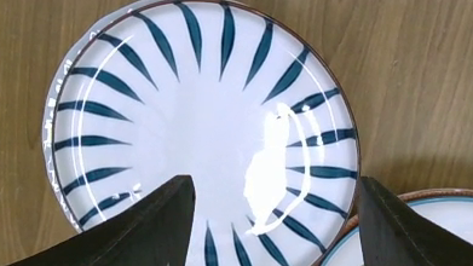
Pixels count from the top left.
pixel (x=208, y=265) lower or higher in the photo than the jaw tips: lower
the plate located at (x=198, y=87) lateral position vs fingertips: left: 0.055 meters
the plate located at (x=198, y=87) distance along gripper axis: 0.133 meters
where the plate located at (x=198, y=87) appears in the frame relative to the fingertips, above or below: above
